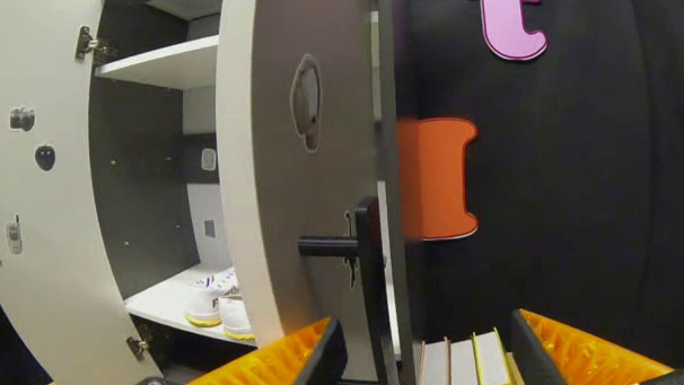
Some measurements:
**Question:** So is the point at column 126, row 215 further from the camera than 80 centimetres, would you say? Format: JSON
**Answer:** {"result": false}

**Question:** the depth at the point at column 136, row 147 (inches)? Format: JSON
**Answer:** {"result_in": 24.9}

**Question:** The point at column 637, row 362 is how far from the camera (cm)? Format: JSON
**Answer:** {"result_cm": 7.2}

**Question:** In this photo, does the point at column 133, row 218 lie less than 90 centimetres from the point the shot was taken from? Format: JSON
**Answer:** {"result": true}

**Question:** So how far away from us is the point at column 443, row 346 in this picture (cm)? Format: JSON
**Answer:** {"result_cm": 52.1}

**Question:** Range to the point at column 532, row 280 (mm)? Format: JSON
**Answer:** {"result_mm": 739}

